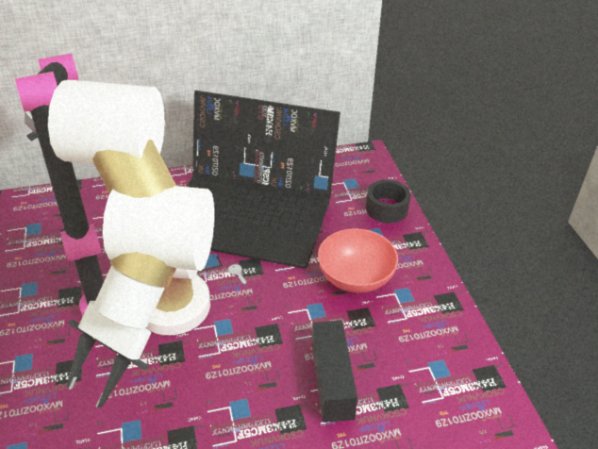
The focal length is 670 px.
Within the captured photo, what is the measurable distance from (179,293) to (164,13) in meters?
0.665

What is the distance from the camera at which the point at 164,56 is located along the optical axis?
61.56 inches

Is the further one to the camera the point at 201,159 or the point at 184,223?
the point at 201,159

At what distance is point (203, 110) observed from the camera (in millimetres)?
1510

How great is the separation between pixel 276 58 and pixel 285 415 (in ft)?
2.927

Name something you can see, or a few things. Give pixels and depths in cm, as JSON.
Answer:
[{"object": "bowl", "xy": [357, 259], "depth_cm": 139.2}, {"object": "block", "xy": [333, 372], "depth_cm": 111.2}, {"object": "laptop", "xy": [264, 174], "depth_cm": 153.9}]

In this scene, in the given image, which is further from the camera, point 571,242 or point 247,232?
point 571,242

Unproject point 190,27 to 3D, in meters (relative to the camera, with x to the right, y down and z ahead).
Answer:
(-0.250, -0.452, 1.532)

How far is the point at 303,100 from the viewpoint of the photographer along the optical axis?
1.736 metres

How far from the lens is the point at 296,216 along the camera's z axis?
4.852 ft

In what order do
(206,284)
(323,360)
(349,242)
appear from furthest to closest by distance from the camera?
(349,242), (206,284), (323,360)

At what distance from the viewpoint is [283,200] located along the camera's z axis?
1.520 meters

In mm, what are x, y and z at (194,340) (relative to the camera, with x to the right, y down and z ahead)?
(-193, 216, 1237)

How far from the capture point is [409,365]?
1.204 meters

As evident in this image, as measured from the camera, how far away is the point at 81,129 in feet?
2.731

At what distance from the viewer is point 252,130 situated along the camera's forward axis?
1.502 metres

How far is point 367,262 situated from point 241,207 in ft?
1.032

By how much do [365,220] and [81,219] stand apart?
2.075 feet
